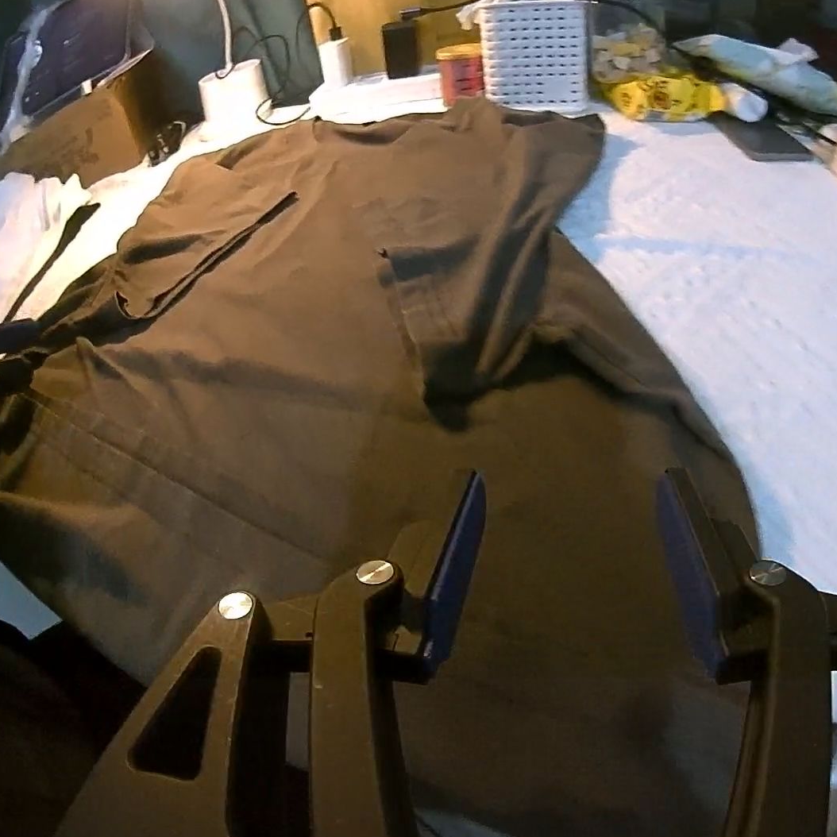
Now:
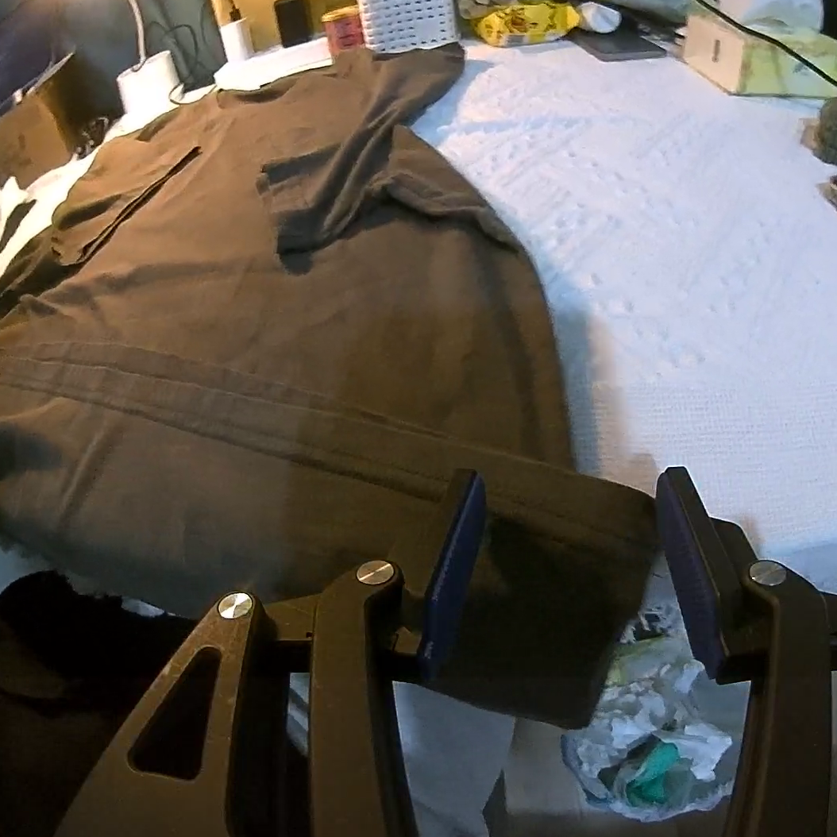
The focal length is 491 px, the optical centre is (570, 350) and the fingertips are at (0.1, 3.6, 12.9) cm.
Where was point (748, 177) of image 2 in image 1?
out of view
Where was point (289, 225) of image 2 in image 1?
[438, 366]
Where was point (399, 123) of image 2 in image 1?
[553, 228]
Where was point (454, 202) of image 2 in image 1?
[650, 380]
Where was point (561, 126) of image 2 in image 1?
[732, 257]
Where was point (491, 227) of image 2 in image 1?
[697, 425]
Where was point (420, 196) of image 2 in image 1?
[609, 363]
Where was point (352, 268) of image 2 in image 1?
[524, 444]
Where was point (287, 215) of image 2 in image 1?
[433, 349]
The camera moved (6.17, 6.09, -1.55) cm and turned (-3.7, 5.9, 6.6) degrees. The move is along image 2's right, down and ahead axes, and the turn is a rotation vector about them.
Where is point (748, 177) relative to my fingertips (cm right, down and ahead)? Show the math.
Match in image 1: out of view, so can't triangulate
Estimated depth ≈ 24.1 cm
Right of the camera ≈ 9.6 cm
Down from the camera ≈ -9.3 cm
Offset = (right, down, depth) − fingertips = (9.6, -9.3, 24.1) − (0.1, 3.6, 12.9) = (9.5, -12.9, 11.2) cm
Between the fingers? no
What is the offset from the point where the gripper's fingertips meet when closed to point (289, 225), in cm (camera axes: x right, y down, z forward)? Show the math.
Match in image 1: (438, 366)
Lens distortion: too large to triangulate
Estimated depth ≈ 20.7 cm
Right of the camera ≈ -13.8 cm
Down from the camera ≈ -6.1 cm
Offset = (right, down, depth) − fingertips = (-13.8, -6.1, 20.7) − (0.1, 3.6, 12.9) = (-13.9, -9.7, 7.8) cm
Between the fingers? no
